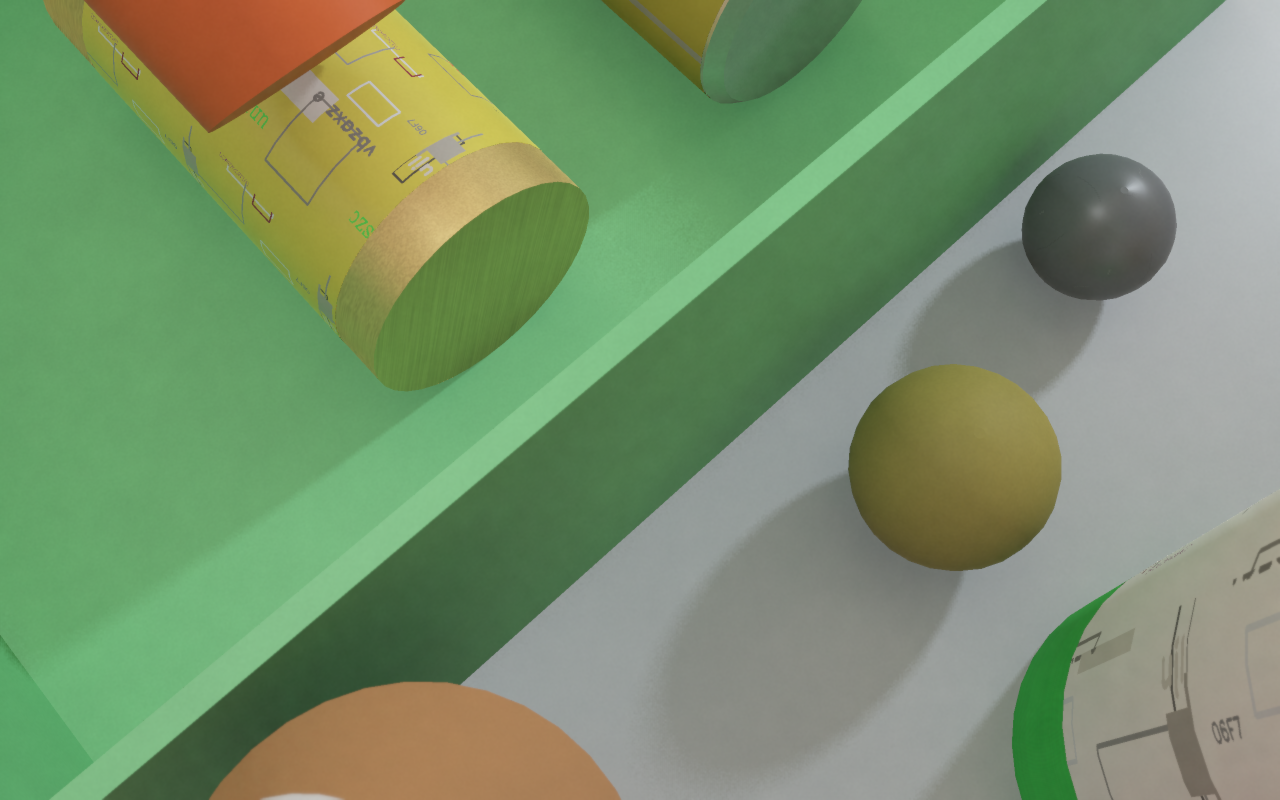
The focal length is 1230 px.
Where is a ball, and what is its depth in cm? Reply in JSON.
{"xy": [1099, 227], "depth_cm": 31.9}
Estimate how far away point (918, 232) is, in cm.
31.3
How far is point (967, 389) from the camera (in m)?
0.290
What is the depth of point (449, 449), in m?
0.333
